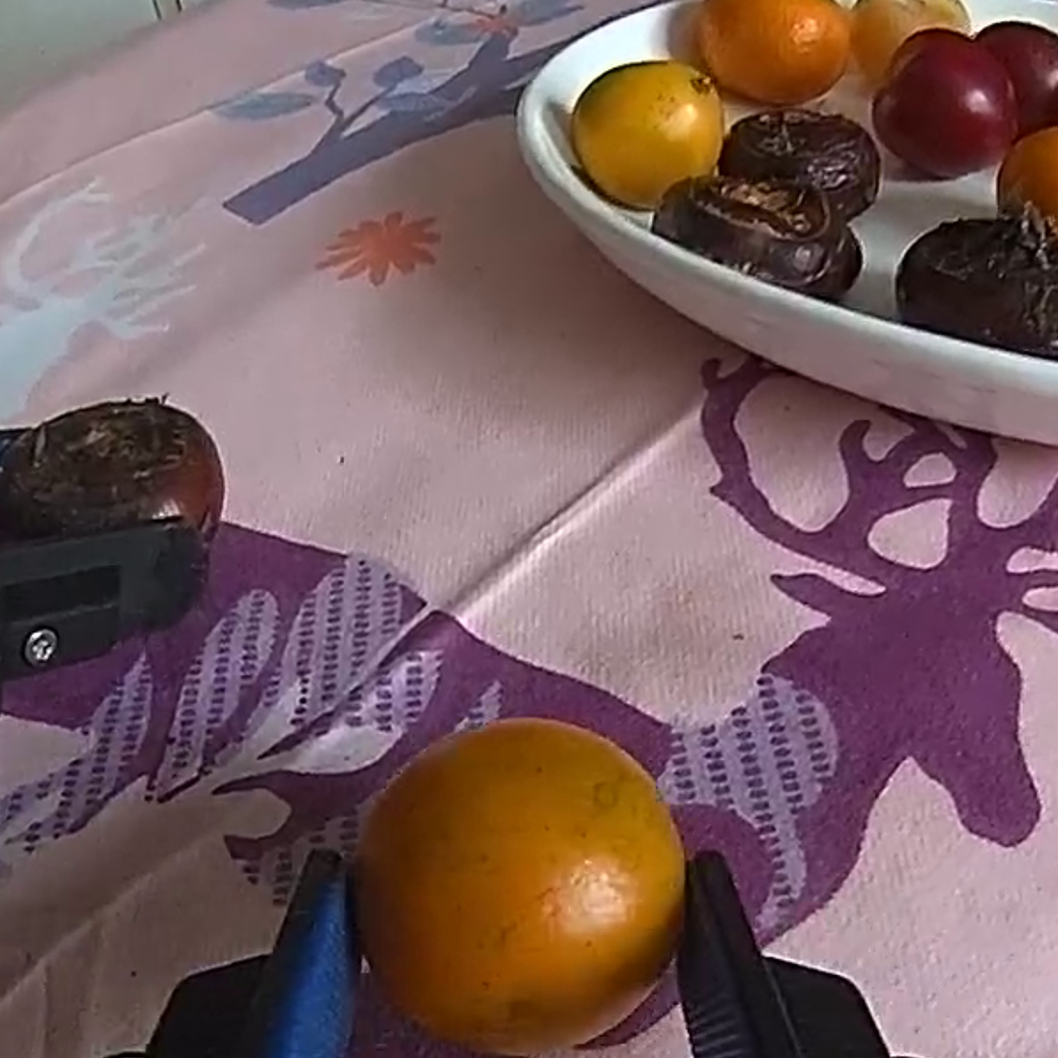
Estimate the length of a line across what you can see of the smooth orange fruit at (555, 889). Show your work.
Actual size ~ 3.4 cm
Edge pixels: (357, 889), (683, 889)
Apparent size = 683 - 357 = 326 px
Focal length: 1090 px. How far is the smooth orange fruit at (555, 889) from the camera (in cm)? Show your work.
Depth = focal length * actual size / apparent size = 1090 * 3.4 / 326 = 11.4 cm
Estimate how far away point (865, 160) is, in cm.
23.9
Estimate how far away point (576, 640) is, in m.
0.180
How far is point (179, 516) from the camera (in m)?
0.168
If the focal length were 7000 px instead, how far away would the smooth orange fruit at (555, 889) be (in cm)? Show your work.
Depth = focal length * actual size / apparent size = 7000 * 3.4 / 326 = 73.0 cm
